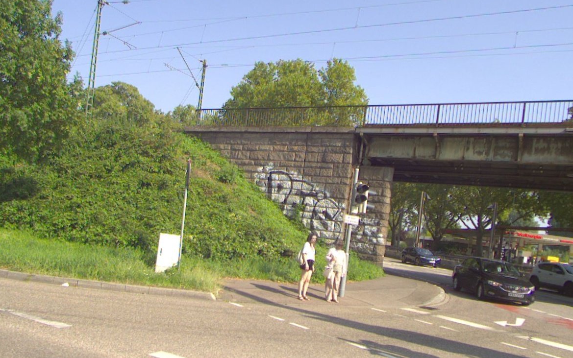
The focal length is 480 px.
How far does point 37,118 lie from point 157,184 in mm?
6418

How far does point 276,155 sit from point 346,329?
52.9 ft

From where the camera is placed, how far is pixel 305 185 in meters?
23.6

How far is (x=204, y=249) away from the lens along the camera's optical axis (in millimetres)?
15427

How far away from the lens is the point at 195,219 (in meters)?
17.1

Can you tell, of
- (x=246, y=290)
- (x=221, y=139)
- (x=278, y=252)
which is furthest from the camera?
(x=221, y=139)

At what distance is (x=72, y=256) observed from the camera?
1176 cm

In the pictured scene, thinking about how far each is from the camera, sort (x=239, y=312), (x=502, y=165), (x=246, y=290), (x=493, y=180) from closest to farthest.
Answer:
(x=239, y=312), (x=246, y=290), (x=502, y=165), (x=493, y=180)

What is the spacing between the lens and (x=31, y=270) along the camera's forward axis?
10143mm

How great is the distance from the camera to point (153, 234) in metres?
15.7

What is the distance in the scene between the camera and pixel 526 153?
20.7 metres

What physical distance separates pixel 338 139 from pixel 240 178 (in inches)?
215

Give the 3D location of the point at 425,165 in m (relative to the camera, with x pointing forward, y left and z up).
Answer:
(25.91, -7.15, 0.62)

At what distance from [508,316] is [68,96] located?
49.9 ft

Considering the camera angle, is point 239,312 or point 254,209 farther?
point 254,209

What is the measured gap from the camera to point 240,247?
1603 centimetres

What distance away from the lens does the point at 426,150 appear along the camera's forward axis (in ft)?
73.5

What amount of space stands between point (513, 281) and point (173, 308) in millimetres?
13338

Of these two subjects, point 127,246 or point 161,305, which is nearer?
point 161,305

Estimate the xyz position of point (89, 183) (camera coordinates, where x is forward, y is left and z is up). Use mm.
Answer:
(19435, 8092, -160)

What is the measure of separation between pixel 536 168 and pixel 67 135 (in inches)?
810

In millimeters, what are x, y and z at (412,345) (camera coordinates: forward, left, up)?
(8099, -2123, -2711)

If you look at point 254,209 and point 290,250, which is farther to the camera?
point 254,209
